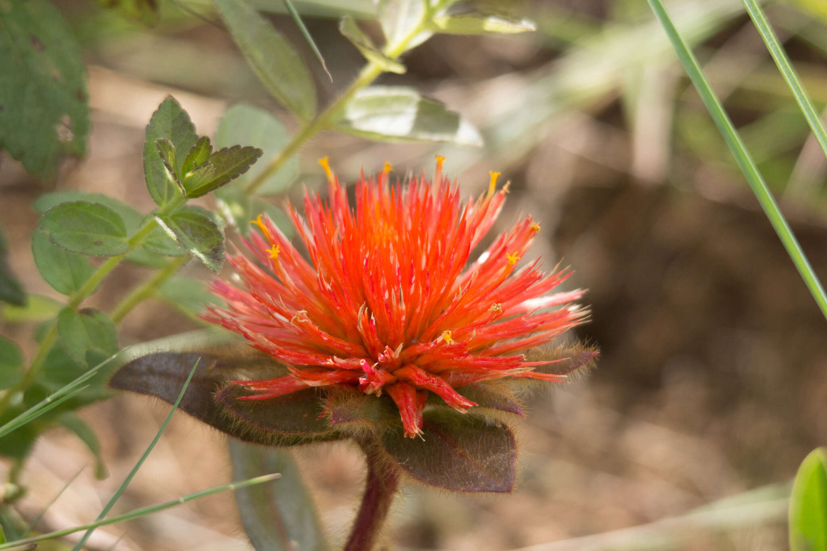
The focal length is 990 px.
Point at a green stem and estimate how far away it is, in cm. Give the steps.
Location: (338, 104)
Endpoints: (247, 191), (437, 7)
Apparent size = √((437 - 247)² + (191 - 7)²) = 264 px
Actual size ≈ 3.2 cm
Depth = focal length × actual size / apparent size = 990 × 3.2 / 264 = 12.0 cm
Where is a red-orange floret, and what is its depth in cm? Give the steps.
Location: (397, 296)
Endpoints: (212, 287), (582, 293)
Apparent size = √((582 - 212)² + (293 - 287)²) = 370 px
Actual size ≈ 3.9 cm
Depth = focal length × actual size / apparent size = 990 × 3.9 / 370 = 10.4 cm
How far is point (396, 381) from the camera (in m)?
0.101
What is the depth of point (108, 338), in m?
0.110
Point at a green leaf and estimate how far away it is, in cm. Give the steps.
Location: (205, 388)
Endpoints: (124, 365), (336, 434)
Apparent size = √((336 - 124)² + (434 - 365)²) = 223 px
Actual size ≈ 2.3 cm
Depth = focal length × actual size / apparent size = 990 × 2.3 / 223 = 10.2 cm
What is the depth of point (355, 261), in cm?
10.3
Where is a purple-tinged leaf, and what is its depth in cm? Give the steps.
Location: (457, 453)
Endpoints: (381, 441), (515, 459)
Apparent size = √((515 - 381)² + (459 - 441)²) = 135 px
Actual size ≈ 1.3 cm
Depth = focal length × actual size / apparent size = 990 × 1.3 / 135 = 9.5 cm
